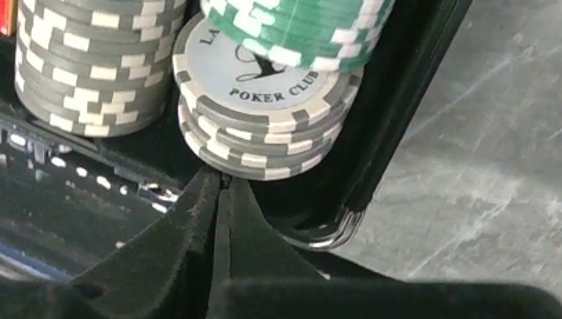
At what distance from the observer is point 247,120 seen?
0.410 ft

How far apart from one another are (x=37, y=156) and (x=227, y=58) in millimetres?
121

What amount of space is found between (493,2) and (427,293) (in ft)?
0.42

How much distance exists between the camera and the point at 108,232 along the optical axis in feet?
0.76

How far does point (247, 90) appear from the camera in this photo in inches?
5.00

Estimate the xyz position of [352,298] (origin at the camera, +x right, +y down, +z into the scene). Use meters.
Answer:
(0.004, 0.008, 0.034)

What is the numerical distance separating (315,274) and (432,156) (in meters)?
0.10

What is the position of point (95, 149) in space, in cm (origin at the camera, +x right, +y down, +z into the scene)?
(-4.8, -0.3, 15.4)

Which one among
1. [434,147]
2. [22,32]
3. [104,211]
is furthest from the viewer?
[104,211]

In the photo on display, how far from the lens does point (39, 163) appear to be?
0.722 feet

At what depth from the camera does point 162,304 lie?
0.216 ft

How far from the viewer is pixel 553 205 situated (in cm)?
17.4

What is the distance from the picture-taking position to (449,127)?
0.554ft

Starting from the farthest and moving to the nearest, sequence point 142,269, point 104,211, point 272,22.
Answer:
point 104,211
point 272,22
point 142,269

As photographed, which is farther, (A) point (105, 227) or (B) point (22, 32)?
(A) point (105, 227)

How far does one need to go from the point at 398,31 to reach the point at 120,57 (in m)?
0.06

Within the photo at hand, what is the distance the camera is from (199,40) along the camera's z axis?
0.430ft

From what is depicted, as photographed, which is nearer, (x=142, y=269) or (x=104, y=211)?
(x=142, y=269)

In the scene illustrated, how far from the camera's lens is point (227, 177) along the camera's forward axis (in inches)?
5.32

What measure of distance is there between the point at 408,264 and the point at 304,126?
92 millimetres

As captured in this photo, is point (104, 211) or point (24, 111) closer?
point (24, 111)

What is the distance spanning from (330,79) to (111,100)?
52mm

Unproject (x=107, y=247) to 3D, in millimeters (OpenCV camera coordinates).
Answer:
(-69, 34, 235)
